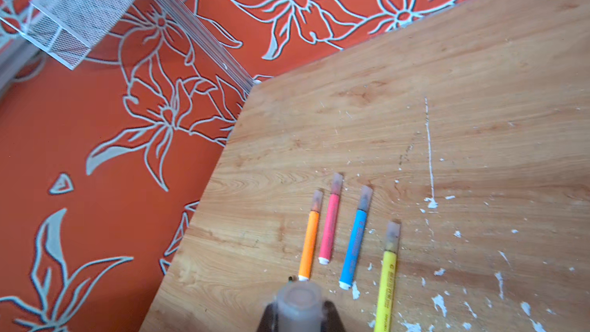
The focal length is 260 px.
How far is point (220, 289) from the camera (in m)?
0.480
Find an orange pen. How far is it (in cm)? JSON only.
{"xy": [305, 270], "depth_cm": 37.8}
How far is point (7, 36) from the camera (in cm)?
47.7
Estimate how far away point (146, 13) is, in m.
0.661
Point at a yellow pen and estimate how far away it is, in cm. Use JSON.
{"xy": [383, 322], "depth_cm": 28.5}
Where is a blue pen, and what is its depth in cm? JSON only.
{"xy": [359, 224], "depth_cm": 36.2}
